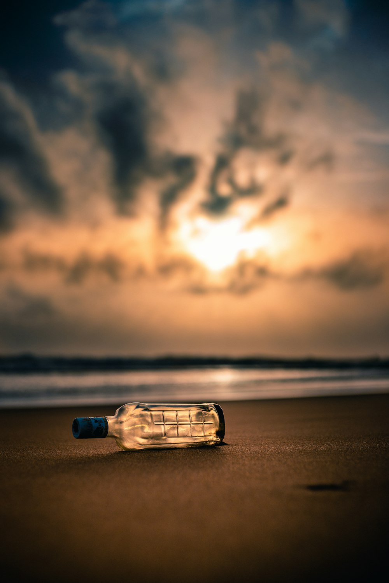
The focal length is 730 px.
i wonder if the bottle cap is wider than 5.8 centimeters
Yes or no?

No

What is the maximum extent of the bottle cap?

4.1 centimeters

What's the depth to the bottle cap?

83.9 centimeters

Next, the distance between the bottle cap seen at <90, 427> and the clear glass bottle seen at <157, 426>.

11.1 centimeters

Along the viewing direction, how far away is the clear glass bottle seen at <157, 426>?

92.2 centimeters

